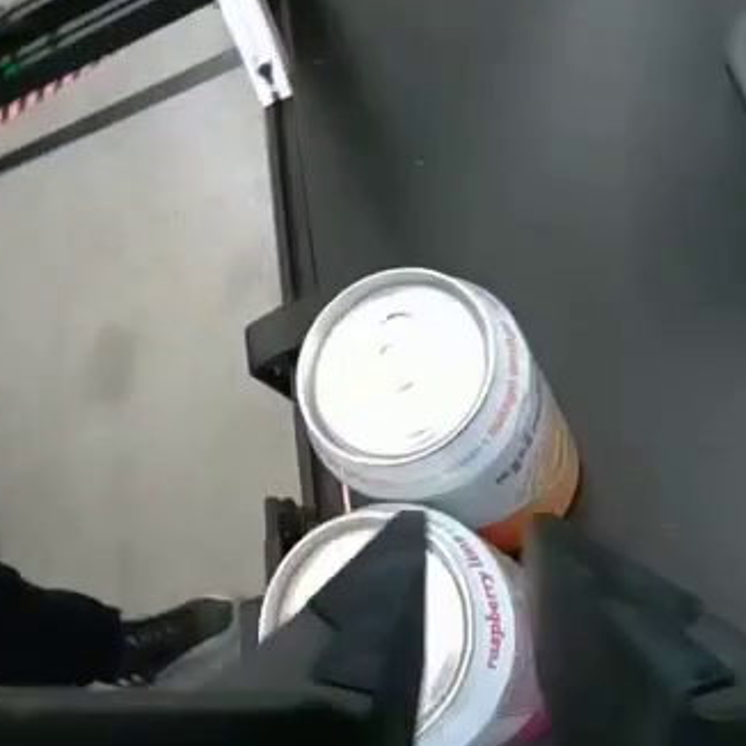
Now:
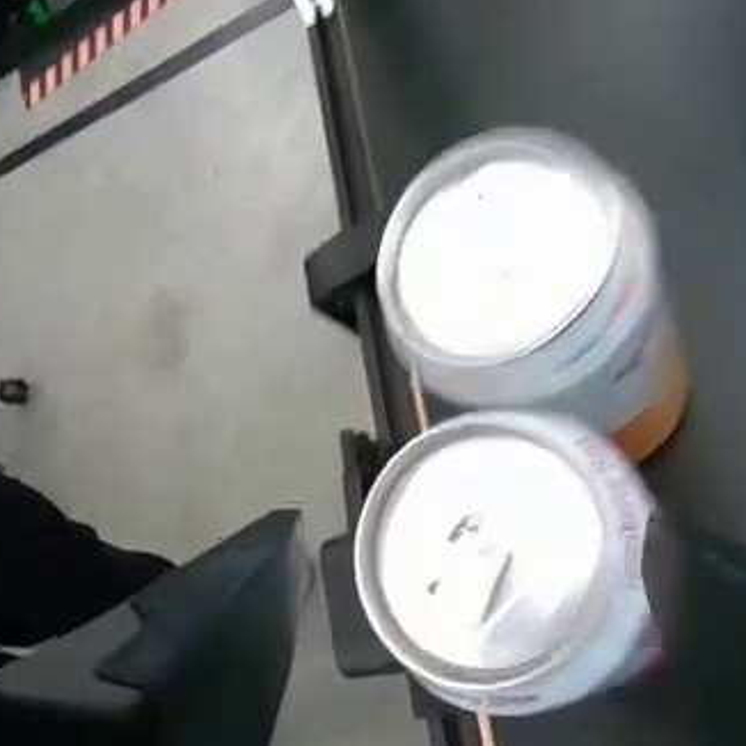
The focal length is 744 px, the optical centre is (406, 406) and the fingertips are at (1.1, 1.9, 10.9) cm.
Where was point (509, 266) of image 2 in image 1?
[409, 379]
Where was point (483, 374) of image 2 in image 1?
[383, 470]
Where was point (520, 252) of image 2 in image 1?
[419, 370]
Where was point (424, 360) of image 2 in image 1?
[332, 453]
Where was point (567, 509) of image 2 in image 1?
[444, 596]
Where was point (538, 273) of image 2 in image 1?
[433, 389]
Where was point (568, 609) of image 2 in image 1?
[443, 680]
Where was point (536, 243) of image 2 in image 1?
[433, 363]
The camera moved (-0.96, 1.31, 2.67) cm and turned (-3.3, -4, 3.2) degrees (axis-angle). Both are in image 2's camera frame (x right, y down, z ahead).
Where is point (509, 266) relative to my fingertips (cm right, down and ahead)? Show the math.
Same point in image 1: (409, 379)
Lens distortion: small
Without the rotation = (409, 379) rotated by (3.3, 4, -3.2) degrees = (458, 334)
Parallax in y = 334 − 266 = 68 px
Pixels from centre = 334 − 406 = -72 px
Depth = (focal length × move down − pixels from centre × move ahead) / parallax = (744 × 1.31 − (-72) × 2.67) / 68 = (974.64 − (-192.24)) / 68 = 1166.88 / 68 = 17.2 cm
Right of the camera = (x − centre x) × depth / focal length = (509 − 406) × 17.2 / 744 = 2.4 cm
Down from the camera = (y − centre y) × depth / focal length = (266 − 406) × 17.2 / 744 = -3.2 cm
From the fingertips = (right, down, depth) − fingertips = (2.4, -3.2, 17.2) − (1.1, 1.9, 10.9) = (1.3, -5.1, 6.3) cm
Between the fingers? no
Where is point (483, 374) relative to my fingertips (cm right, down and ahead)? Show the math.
Same point in image 1: (383, 470)
Lens distortion: small
Without the rotation = (383, 470) rotated by (3.3, 4, -3.2) degrees = (437, 427)
Parallax in y = 427 − 374 = 53 px
Pixels from centre = 427 − 406 = 21 px
Depth = (focal length × move down − pixels from centre × move ahead) / parallax = (744 × 1.31 − 21 × 2.67) / 53 = (974.64 − 56.07) / 53 = 918.57 / 53 = 17.3 cm
Right of the camera = (x − centre x) × depth / focal length = (483 − 406) × 17.3 / 744 = 1.8 cm
Down from the camera = (y − centre y) × depth / focal length = (374 − 406) × 17.3 / 744 = -0.7 cm
From the fingertips = (right, down, depth) − fingertips = (1.8, -0.7, 17.3) − (1.1, 1.9, 10.9) = (0.7, -2.6, 6.4) cm
Between the fingers? no
